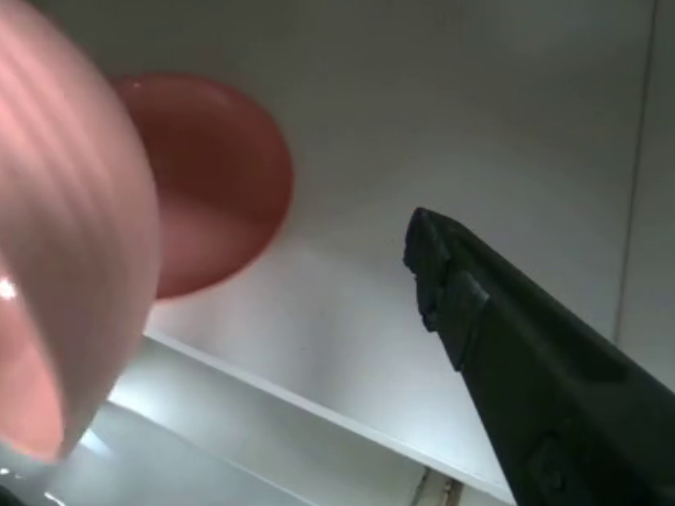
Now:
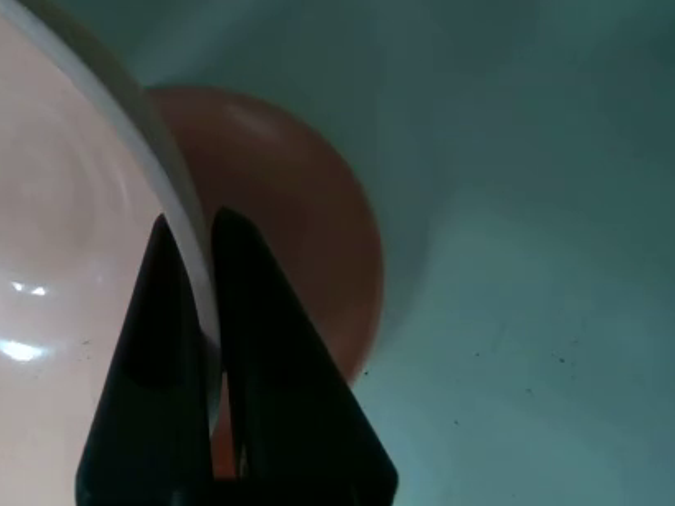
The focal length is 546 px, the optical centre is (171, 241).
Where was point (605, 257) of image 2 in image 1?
[416, 184]
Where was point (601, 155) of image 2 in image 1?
[422, 129]
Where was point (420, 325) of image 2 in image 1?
[315, 219]
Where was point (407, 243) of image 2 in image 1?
[311, 175]
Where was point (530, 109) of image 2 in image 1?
[387, 102]
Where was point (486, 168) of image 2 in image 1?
[359, 134]
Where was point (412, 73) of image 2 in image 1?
[321, 76]
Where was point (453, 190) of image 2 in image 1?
[339, 146]
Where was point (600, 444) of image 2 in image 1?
[402, 276]
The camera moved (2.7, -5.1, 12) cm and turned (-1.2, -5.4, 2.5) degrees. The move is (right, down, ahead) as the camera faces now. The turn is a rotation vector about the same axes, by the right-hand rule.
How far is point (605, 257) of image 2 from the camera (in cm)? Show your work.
Same point in image 1: (416, 184)
Lens distortion: small
Corrected for the turn = (416, 184) rotated by (1.2, 5.4, -2.5) degrees = (478, 157)
Shift in x = 478 - 605 = -127 px
Pixels from centre = 478 - 171 = 307 px
Depth = (focal length · move right - pixels from centre · move ahead) / shift = (546 · 2.7 - 307 · 12) / (-127) = (1474.2 - 3684) / (-127) = -2209.8 / (-127) = 17.4 cm
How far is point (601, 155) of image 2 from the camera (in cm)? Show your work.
Same point in image 1: (422, 129)
Lens distortion: small
Corrected for the turn = (422, 129) rotated by (1.2, 5.4, -2.5) degrees = (483, 99)
Shift in x = 483 - 601 = -118 px
Pixels from centre = 483 - 171 = 312 px
Depth = (focal length · move right - pixels from centre · move ahead) / shift = (546 · 2.7 - 312 · 12) / (-118) = (1474.2 - 3744) / (-118) = -2269.8 / (-118) = 19.2 cm
